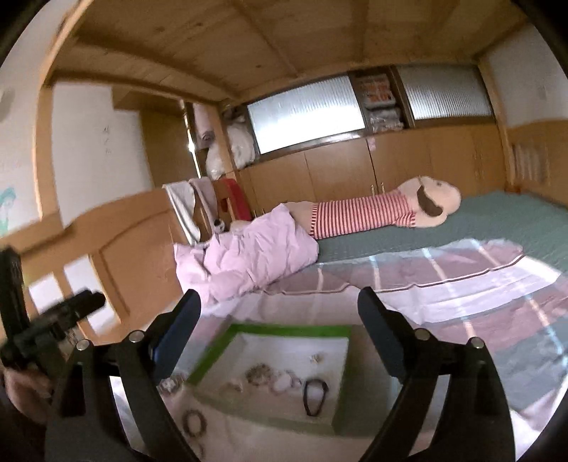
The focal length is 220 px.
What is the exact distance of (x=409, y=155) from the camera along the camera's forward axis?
1.07 m

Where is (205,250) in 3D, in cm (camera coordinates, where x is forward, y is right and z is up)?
(89.3, -32.1, -7.9)

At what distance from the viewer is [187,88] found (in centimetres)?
89.6

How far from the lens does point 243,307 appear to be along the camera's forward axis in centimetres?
66.5

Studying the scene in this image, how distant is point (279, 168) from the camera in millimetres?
1327

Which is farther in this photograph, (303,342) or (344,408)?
(303,342)

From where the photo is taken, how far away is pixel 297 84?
1148mm

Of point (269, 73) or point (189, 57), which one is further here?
point (269, 73)

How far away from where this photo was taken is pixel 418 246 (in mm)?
697

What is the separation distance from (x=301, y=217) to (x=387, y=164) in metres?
0.61

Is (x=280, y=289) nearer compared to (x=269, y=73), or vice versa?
(x=280, y=289)

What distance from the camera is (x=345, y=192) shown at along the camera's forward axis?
1.26 meters

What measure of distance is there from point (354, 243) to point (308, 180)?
541mm

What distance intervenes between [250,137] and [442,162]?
4.078 ft

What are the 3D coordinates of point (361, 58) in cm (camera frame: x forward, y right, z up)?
(90.2, 46.8, 99.5)

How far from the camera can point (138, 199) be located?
2.184 ft

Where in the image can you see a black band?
(315,396)

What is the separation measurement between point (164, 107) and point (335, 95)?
211.6cm
